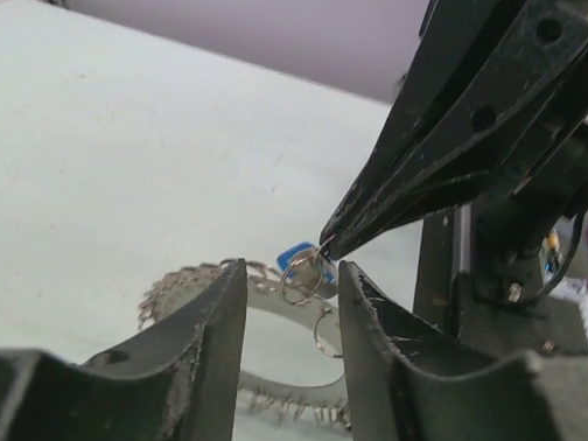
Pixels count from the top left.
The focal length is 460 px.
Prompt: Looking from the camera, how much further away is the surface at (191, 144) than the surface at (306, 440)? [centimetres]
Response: Roughly 21.4 centimeters farther from the camera.

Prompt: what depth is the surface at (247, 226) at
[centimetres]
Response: Maybe 44.0 centimeters.

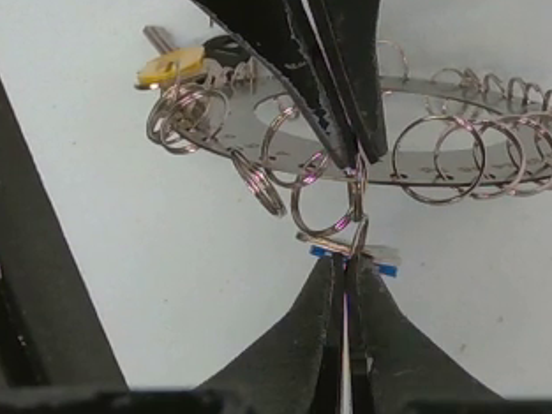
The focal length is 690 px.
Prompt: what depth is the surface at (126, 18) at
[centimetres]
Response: Maybe 29.7 centimeters.

